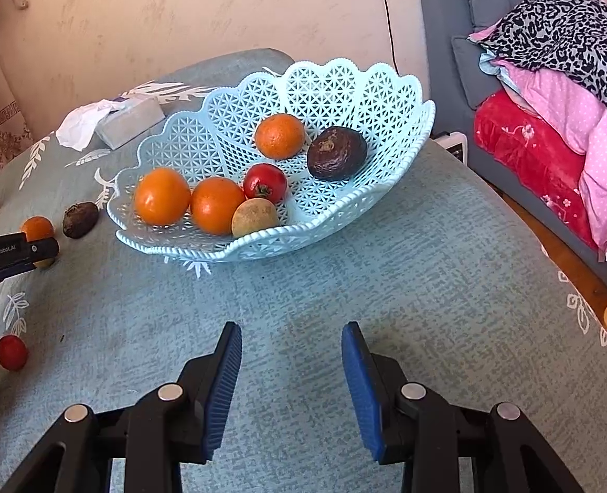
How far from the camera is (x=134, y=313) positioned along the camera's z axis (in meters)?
0.177

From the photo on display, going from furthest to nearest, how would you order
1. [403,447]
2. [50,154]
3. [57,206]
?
[50,154] → [57,206] → [403,447]

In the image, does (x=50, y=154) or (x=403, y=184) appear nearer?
(x=403, y=184)

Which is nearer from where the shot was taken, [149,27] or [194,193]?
[194,193]

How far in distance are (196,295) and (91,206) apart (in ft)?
0.556

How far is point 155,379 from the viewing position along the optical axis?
0.460 ft

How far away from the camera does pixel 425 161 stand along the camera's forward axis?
0.691 ft

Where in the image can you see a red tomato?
(12,352)

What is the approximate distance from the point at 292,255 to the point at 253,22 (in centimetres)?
114.2

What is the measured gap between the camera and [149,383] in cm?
13.8

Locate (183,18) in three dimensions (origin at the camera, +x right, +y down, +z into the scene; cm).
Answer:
(-40.5, -79.7, 86.0)

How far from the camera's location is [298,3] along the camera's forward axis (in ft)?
3.157

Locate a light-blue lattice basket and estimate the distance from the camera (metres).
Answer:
(345, 96), 0.241 metres

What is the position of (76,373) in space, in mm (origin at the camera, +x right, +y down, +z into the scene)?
(-136, 76, 148)

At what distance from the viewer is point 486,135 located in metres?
1.120

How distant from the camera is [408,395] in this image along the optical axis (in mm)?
75

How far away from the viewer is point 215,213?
0.623 ft

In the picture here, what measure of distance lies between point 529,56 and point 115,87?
60.06 inches

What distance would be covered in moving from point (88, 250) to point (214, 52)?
3.409 feet
